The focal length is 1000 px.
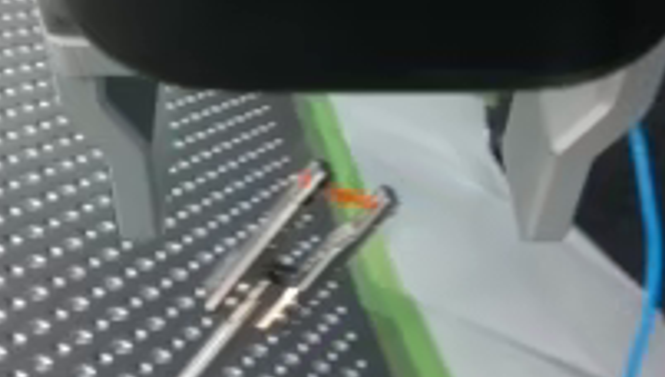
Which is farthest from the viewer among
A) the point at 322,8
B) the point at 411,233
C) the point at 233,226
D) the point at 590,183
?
the point at 590,183

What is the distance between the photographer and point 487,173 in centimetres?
97.7

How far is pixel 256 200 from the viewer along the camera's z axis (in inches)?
24.19

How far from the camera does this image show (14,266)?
1.445 ft

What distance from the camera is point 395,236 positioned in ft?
2.283

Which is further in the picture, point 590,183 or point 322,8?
point 590,183

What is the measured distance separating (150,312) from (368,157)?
33.6cm

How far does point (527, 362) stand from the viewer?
0.678 metres

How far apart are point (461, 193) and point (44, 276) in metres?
0.481

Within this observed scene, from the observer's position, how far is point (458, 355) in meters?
0.625

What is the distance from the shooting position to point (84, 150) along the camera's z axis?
0.540 metres

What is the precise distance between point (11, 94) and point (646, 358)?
0.551 metres

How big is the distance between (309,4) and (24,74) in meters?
0.509

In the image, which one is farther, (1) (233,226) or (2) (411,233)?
(2) (411,233)

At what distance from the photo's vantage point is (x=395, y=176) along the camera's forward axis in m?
0.783

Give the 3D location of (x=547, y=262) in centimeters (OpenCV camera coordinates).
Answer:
(18.0, 6.2, 85.9)

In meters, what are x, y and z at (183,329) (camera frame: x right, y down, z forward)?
(-0.072, 0.068, 0.481)

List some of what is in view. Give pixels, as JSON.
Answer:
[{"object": "clip", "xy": [296, 262]}]
